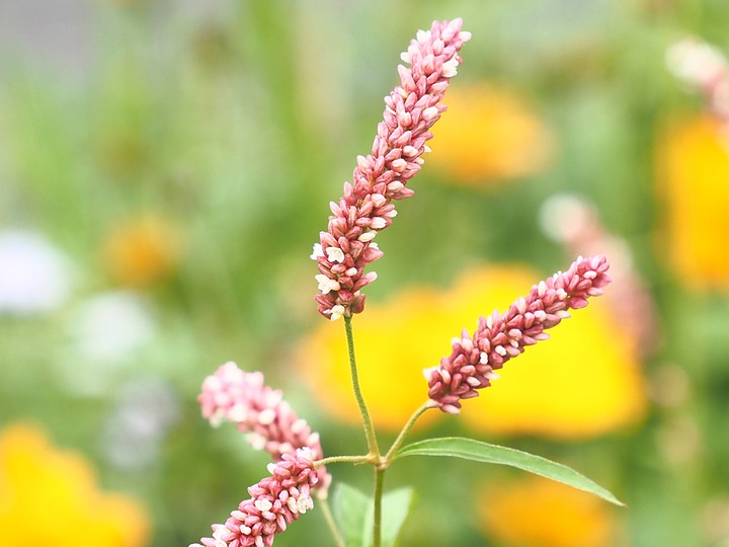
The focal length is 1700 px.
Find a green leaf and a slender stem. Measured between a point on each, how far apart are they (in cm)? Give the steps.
Green leaf: at (504, 459), depth ≈ 22.5 cm
Slender stem: at (359, 393), depth ≈ 22.6 cm
Offset across the image ≈ 2.1 cm
Depth offset = 22.6 − 22.5 = 0.1 cm
Total distance = √(offset across the image² + depth offset²) = √(2.1² + 0.1²) = 2.1 cm
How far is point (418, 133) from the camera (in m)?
0.21
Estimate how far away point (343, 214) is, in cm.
21.7
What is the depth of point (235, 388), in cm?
24.9
